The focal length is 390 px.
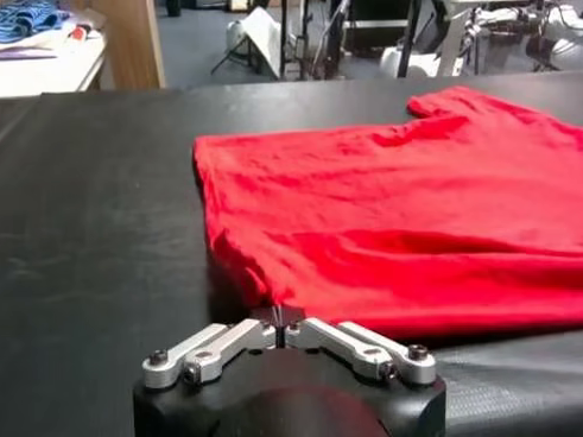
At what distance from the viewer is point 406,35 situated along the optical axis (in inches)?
92.61

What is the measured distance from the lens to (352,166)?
0.416m

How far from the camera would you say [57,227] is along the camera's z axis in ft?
1.090

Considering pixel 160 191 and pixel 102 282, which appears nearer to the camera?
pixel 102 282

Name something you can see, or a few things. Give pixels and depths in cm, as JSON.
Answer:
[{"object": "red cloth", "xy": [414, 202], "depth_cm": 37.8}]

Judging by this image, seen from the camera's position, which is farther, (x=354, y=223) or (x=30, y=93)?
(x=30, y=93)

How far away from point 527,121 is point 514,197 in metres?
0.204

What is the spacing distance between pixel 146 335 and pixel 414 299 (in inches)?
7.33

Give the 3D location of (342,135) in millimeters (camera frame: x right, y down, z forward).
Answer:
(60, -99, 476)

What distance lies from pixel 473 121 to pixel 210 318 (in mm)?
439

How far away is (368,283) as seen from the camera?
287 millimetres

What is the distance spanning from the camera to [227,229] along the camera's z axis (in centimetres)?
31.1

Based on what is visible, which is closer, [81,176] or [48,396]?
[48,396]

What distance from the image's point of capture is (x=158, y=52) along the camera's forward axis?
978 mm

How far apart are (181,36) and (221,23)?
2.446 ft

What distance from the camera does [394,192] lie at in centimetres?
38.8

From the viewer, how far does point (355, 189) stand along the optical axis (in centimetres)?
38.9

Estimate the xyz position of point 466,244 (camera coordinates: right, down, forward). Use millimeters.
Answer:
(135, 20, 314)
